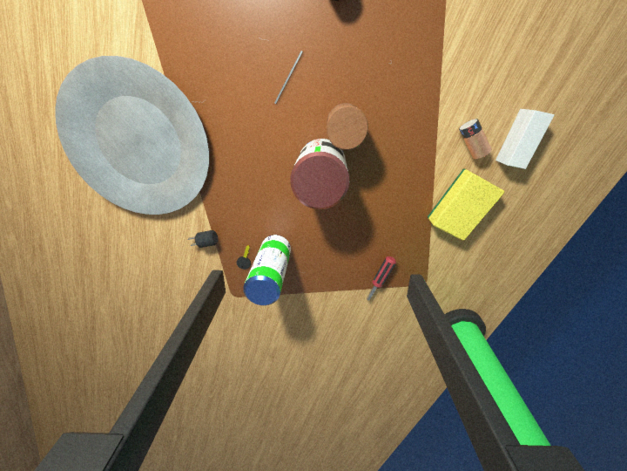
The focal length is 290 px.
(1) distance camera the battery located at (475, 139)
[cm] Leave out the unit.
Solution: 40.7
(2) distance camera the screwdriver located at (382, 275)
[cm] Leave out the unit.
Solution: 52.1
(3) distance camera the can located at (320, 175)
[cm] Leave out the unit.
Solution: 35.5
(4) distance camera the sponge located at (464, 204)
[cm] Leave out the unit.
Solution: 44.1
(5) distance camera the point at (384, 209)
[cm] Leave out the unit.
Solution: 48.7
(6) distance camera the cylinder located at (347, 126)
[cm] Leave out the unit.
Solution: 35.8
(7) distance camera the point at (91, 23)
[cm] Leave out the unit.
Solution: 39.1
